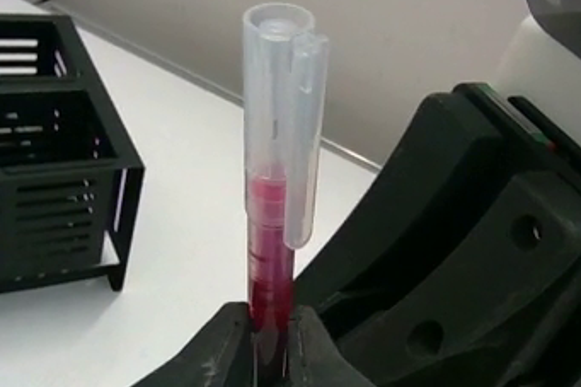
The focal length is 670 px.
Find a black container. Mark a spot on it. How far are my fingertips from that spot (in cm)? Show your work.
Where the fingertips would meet: pixel (268, 318), depth ≈ 14.9 cm
Black container: pixel (53, 193), depth ≈ 42.6 cm
Forward = object depth − fingertip depth = 42.6 − 14.9 = 27.7 cm
Right of the fingertips ≈ -14.9 cm
Down from the fingertips ≈ -5.0 cm
Distance = √(forward² + right² + down²) = √(27.7² + (-14.9)² + (-5.0)²) = 31.8 cm
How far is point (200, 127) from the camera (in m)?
0.705
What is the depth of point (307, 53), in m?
0.109
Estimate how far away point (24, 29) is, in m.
0.519
